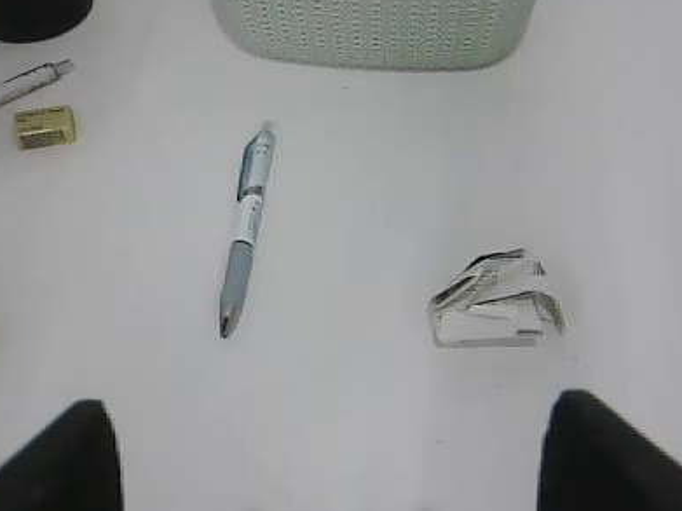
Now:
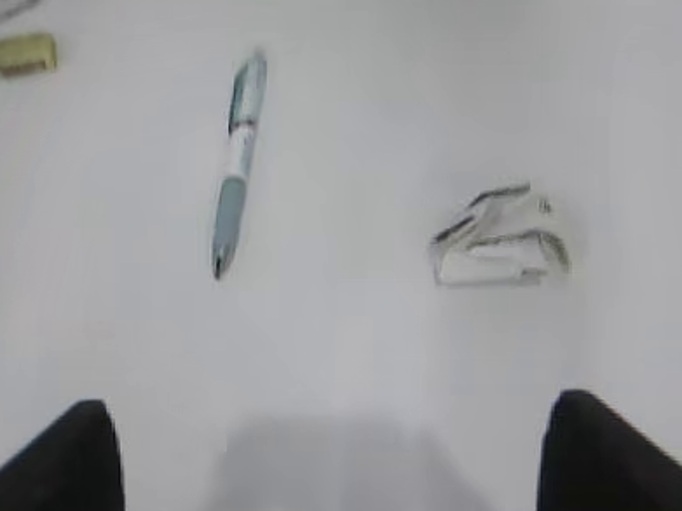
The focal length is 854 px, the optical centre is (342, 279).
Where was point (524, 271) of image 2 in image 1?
[519, 330]
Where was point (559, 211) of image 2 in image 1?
[552, 275]
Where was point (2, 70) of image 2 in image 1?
[23, 142]
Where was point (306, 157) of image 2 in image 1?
[310, 223]
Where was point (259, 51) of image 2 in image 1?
[267, 125]
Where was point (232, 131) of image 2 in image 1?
[241, 199]
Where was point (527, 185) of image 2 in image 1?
[522, 250]
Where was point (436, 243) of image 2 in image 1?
[436, 303]
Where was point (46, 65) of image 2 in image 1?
[65, 137]
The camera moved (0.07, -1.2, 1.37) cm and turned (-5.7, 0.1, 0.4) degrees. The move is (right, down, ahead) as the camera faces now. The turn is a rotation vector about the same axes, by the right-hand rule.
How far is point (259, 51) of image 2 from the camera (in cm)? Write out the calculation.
Same point in image 1: (267, 125)
Lens distortion: small
Without the rotation = (267, 125) rotated by (5.7, -0.1, -0.4) degrees = (262, 36)
Shift in y = 36 - 51 = -15 px
Pixels from centre = 36 - 279 = -243 px
Depth = (focal length * move down - pixels from centre * move ahead) / shift = (854 * (-1.2) - (-243) * 1.37) / (-15) = (-1024.8 - (-332.91)) / (-15) = -691.89 / (-15) = 46.1 cm
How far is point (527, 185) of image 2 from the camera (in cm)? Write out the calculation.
Same point in image 1: (522, 250)
Lens distortion: small
Without the rotation = (522, 250) rotated by (5.7, -0.1, -0.4) degrees = (521, 163)
Shift in y = 163 - 185 = -22 px
Pixels from centre = 163 - 279 = -116 px
Depth = (focal length * move down - pixels from centre * move ahead) / shift = (854 * (-1.2) - (-116) * 1.37) / (-22) = (-1024.8 - (-158.92)) / (-22) = -865.88 / (-22) = 39.4 cm
